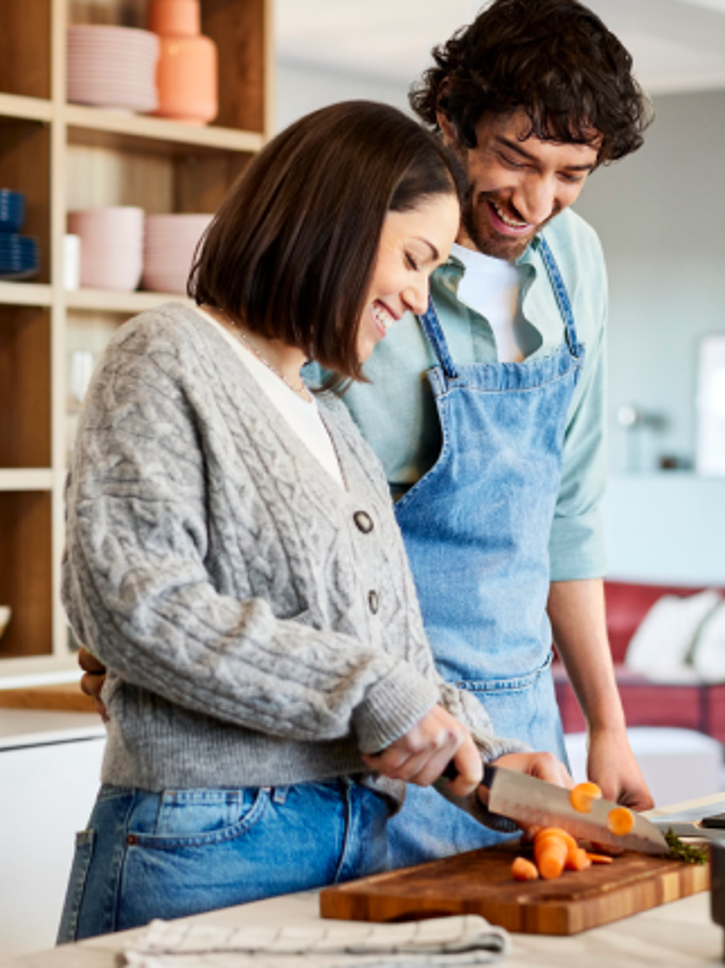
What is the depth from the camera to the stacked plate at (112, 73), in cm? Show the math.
Edges: (66, 67), (156, 67)
Physical size across the view ≈ 17.0 cm
Size in pixels = 156 - 66 = 90 px
Focal length ≈ 1810 px
Depth = focal length × physical size / size in pixels = 1810 × 17.0 / 90 = 341.9 cm
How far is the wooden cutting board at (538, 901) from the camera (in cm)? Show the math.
Edges: (320, 913), (707, 866)
Physical size across the view ≈ 30.0 cm
Size in pixels = √((707 - 320)² + (913 - 866)²) = 390 px
Depth = focal length × physical size / size in pixels = 1810 × 30.0 / 390 = 139.2 cm
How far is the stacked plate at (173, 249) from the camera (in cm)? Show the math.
Edges: (177, 214), (177, 294)
Physical size across the view ≈ 15.9 cm
Size in pixels = 294 - 214 = 80 px
Depth = focal length × physical size / size in pixels = 1810 × 15.9 / 80 = 359.7 cm
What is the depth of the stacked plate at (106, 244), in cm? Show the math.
Edges: (106, 207), (106, 289)
Physical size across the view ≈ 15.9 cm
Size in pixels = 289 - 207 = 82 px
Depth = focal length × physical size / size in pixels = 1810 × 15.9 / 82 = 351.0 cm
